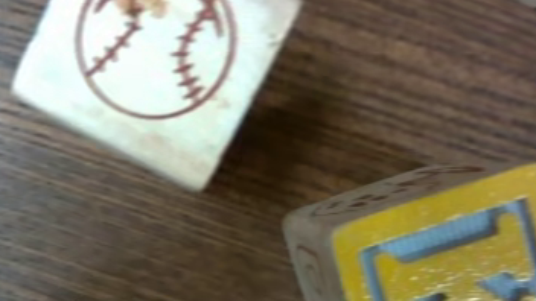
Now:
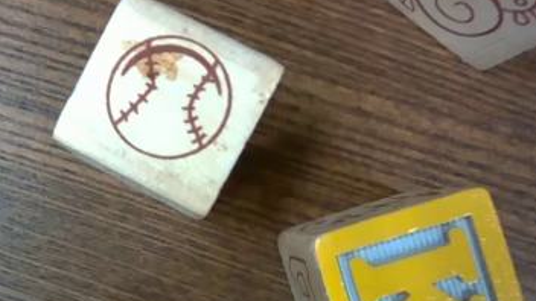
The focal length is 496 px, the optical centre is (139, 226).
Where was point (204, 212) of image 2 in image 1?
[200, 183]
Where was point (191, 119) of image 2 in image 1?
[183, 68]
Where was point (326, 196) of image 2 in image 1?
[343, 163]
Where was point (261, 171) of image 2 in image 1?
[267, 133]
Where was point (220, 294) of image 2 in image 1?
[218, 276]
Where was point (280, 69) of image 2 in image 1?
[296, 3]
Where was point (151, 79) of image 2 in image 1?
[132, 17]
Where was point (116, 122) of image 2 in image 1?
[89, 72]
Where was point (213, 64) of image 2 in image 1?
out of view
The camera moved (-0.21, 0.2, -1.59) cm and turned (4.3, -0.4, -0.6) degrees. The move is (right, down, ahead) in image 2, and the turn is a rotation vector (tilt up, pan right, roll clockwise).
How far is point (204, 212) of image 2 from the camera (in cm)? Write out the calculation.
Same point in image 1: (200, 183)
Lens distortion: small
Without the rotation = (200, 183) rotated by (-4.3, 0.4, 0.6) degrees = (204, 221)
Disparity in y = 221 - 212 = 9 px, too small to triangulate
Depth by eye ~ 8.3 cm
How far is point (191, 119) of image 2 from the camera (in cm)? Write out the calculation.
Same point in image 1: (183, 68)
Lens distortion: small
Without the rotation = (183, 68) rotated by (-4.3, 0.4, 0.6) degrees = (187, 109)
Disparity in y = 109 - 119 = -10 px
Pixels from centre = 109 - 226 = -117 px
Depth = (focal length * move down - pixels from centre * move ahead) / disparity = (496 * 0.2 - (-117) * (-1.59)) / (-10) = (99.2 - 186.03) / (-10) = -86.83 / (-10) = 8.7 cm
